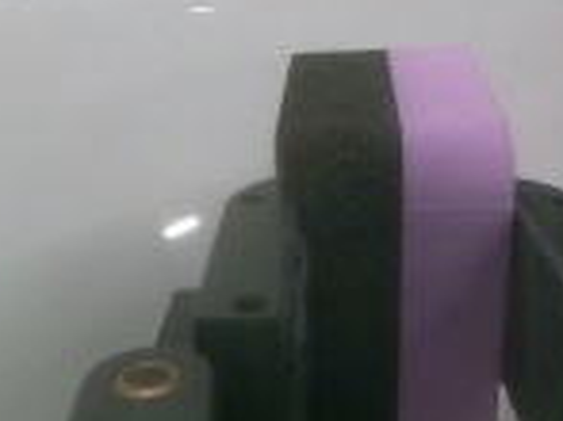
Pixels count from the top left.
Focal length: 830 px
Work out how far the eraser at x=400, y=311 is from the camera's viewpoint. 8.9 cm
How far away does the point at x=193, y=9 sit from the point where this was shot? 20.5 cm
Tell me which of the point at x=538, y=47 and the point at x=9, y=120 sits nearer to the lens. the point at x=9, y=120
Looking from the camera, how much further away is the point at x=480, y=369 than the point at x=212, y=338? 2.0 cm
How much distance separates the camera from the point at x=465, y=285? 9.0 cm
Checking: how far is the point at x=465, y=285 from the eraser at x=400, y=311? 0.8 cm
